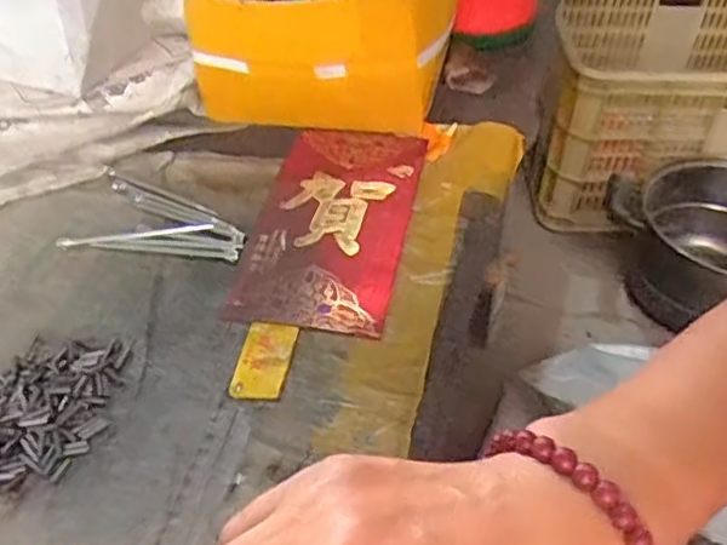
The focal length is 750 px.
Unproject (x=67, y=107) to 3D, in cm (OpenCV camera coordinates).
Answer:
(-21.1, -11.8, 53.1)

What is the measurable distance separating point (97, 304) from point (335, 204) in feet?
0.472

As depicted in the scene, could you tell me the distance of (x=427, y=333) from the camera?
1.209 ft

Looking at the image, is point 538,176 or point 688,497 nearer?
point 688,497

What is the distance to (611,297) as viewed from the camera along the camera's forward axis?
3.869ft

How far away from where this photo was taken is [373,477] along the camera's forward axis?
229 millimetres

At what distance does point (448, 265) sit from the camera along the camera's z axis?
1.325ft

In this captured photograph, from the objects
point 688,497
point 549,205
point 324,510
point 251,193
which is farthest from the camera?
point 549,205

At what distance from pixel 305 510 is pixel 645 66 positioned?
1.526 m

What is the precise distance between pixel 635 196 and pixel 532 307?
10.06 inches

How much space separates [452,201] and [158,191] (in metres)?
0.182

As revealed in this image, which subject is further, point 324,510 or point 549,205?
point 549,205

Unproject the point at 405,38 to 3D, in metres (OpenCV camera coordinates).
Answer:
(0.026, -0.143, 0.456)

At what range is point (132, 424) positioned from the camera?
34.1cm

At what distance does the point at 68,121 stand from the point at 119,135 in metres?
0.045

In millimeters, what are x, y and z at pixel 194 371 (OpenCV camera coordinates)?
(-82, 48, 363)

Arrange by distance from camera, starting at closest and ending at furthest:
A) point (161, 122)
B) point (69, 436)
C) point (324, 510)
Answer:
point (324, 510), point (69, 436), point (161, 122)

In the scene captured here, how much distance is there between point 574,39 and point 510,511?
4.829 ft

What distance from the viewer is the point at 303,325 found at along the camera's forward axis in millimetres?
378

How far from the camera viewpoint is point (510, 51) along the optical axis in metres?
0.553

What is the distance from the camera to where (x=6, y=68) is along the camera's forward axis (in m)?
0.560

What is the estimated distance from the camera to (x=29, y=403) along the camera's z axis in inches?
13.38

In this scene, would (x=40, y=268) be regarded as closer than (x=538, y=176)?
Yes
